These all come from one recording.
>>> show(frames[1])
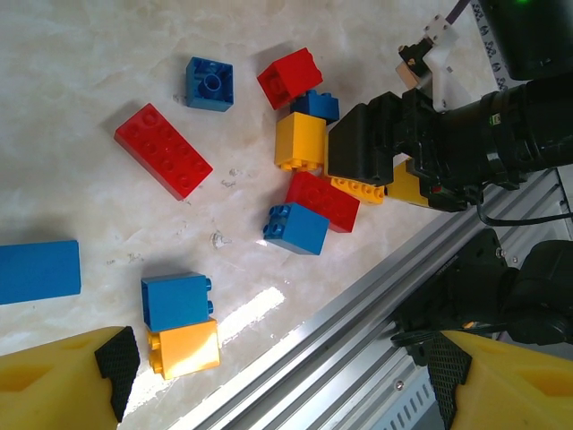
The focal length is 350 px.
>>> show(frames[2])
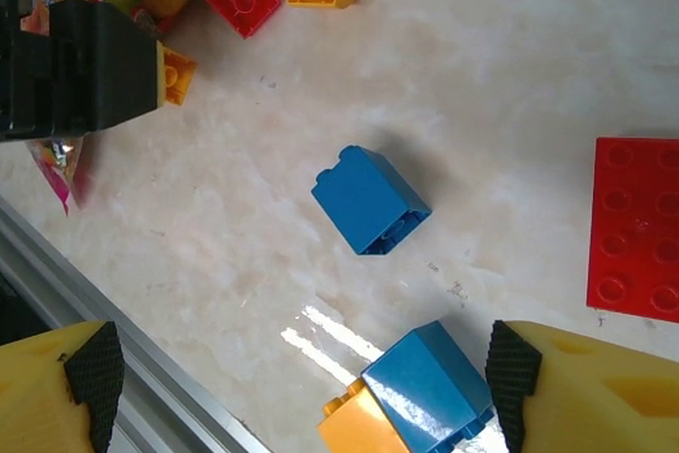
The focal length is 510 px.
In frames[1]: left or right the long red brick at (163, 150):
left
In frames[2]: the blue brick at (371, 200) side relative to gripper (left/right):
right
